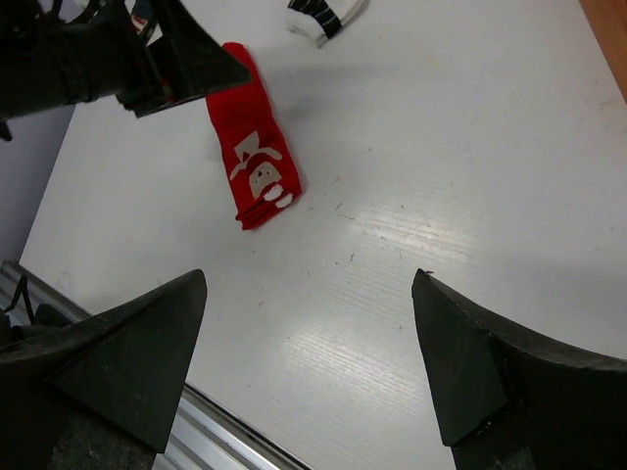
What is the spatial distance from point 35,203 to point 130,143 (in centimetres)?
29.5

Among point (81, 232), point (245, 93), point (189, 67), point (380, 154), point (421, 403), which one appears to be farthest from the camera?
point (81, 232)

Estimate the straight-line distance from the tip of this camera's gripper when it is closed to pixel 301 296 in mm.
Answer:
222

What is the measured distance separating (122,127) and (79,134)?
134 millimetres

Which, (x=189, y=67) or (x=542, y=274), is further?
(x=189, y=67)

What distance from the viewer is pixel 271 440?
349 mm

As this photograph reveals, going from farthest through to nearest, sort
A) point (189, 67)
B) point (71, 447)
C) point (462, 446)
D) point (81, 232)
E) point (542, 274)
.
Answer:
point (81, 232)
point (189, 67)
point (542, 274)
point (462, 446)
point (71, 447)

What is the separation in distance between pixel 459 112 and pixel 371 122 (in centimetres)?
8.2

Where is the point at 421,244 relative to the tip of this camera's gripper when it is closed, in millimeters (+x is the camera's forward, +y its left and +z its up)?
(169, -88, 9)

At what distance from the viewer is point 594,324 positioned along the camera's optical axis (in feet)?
0.81

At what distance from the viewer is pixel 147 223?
51.5cm

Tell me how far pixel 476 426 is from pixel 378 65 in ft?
1.19

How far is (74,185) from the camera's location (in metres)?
0.64

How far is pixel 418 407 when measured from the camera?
291 mm

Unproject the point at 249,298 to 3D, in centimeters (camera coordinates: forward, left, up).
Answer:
(39.9, 7.5, -6.7)

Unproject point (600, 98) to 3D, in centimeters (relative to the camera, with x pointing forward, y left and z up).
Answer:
(27.4, -20.0, 9.7)

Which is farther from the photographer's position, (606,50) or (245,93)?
(245,93)

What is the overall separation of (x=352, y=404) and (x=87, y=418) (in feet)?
0.90

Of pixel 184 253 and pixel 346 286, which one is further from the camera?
pixel 184 253

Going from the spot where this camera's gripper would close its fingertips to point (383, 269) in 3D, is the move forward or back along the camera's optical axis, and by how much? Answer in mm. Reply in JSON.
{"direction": "forward", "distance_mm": 181}

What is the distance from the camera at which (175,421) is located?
409 mm

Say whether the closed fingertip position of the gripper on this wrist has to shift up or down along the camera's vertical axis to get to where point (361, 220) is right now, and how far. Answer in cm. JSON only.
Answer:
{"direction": "up", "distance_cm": 3.0}

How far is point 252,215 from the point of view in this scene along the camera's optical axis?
16.03 inches

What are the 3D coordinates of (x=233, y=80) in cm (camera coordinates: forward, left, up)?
(36.2, 8.3, 14.4)

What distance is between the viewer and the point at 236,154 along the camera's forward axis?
0.43 metres

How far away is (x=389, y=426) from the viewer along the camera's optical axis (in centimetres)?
30.0

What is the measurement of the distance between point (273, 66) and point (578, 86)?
12.39 inches
